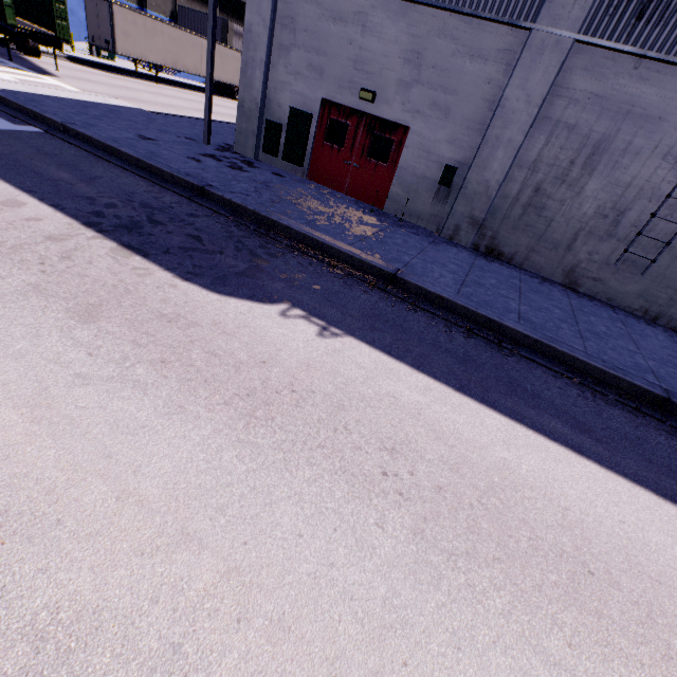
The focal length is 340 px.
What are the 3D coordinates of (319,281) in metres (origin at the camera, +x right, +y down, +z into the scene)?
(-0.34, -1.03, 6.17)

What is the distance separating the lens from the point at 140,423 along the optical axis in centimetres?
296

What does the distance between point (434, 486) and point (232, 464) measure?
6.24 feet

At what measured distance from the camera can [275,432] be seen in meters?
3.27

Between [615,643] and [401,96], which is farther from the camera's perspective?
[401,96]

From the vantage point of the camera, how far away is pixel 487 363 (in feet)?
17.8

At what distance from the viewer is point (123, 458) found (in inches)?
106

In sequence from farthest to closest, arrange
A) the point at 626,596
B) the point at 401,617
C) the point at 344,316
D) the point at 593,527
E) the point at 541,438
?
the point at 344,316, the point at 541,438, the point at 593,527, the point at 626,596, the point at 401,617

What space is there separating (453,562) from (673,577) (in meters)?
2.29

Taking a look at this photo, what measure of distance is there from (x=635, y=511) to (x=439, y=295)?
13.6 ft

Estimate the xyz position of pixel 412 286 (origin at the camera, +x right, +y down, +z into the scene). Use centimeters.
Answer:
(145, -104, 670)

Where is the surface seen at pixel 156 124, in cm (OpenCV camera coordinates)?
(-668, -784, 1239)

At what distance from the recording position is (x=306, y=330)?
15.8 ft

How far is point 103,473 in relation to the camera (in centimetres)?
255

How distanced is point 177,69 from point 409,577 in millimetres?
36764

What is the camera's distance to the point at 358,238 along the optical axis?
313 inches

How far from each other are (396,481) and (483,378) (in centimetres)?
258

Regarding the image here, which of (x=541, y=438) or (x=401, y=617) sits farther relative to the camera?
(x=541, y=438)

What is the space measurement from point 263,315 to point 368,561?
3.28 m

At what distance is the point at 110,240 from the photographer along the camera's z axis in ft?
17.5

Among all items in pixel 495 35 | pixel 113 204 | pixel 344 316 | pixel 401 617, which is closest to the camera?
pixel 401 617

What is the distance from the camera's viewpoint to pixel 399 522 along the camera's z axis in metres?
2.88

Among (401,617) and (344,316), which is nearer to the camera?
(401,617)
